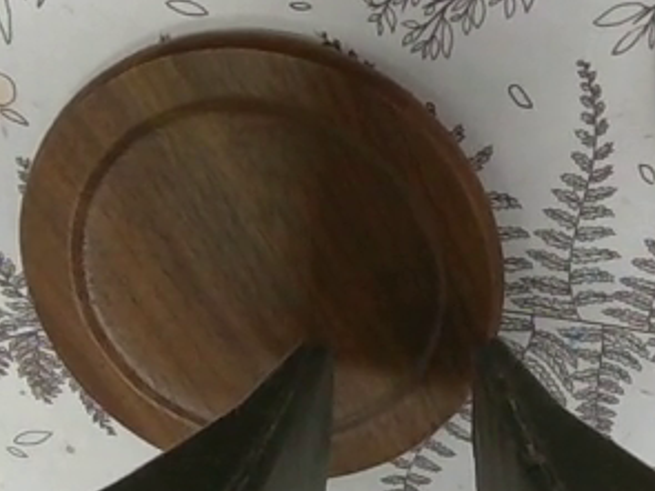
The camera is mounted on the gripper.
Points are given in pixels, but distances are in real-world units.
Query: How much is the distance from pixel (429, 343) to pixel (54, 474)?
Result: 9.4 centimetres
Query: Compared with pixel (429, 343), is pixel (78, 454) farther from the camera? Write 1 for yes and 0 for no.
Result: 1
Query: Find the distance between pixel (32, 452) and pixel (65, 107).
Result: 8.3 centimetres
Query: which of pixel (158, 78) and pixel (32, 452) does the camera see from farther away
Result: Pixel (32, 452)
Query: Give me the range from the camera to pixel (65, 107).
Result: 15.6 centimetres
Query: Could you tell me how far apart pixel (158, 78) and pixel (538, 178) really are?
Result: 6.7 centimetres
Query: What's farther from the viewpoint: pixel (54, 474) or pixel (538, 178)?
Result: Pixel (54, 474)
